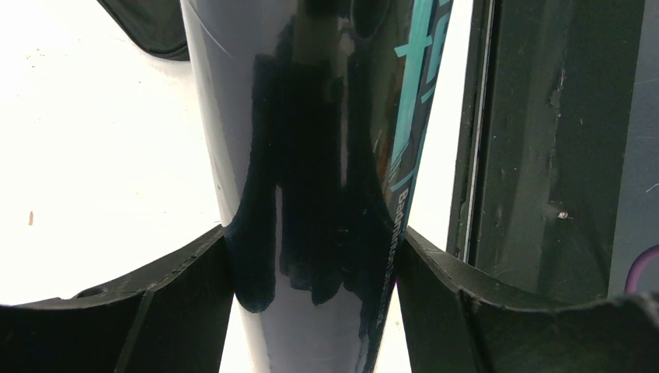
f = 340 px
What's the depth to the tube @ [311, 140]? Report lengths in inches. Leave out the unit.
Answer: 3.1
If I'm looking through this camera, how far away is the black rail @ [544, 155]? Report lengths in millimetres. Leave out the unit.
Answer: 304
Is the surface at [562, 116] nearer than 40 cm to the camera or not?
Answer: yep
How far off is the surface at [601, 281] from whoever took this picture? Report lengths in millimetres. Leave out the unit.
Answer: 316
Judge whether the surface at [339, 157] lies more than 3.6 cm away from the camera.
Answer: yep
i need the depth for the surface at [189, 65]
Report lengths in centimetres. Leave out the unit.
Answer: 27.2
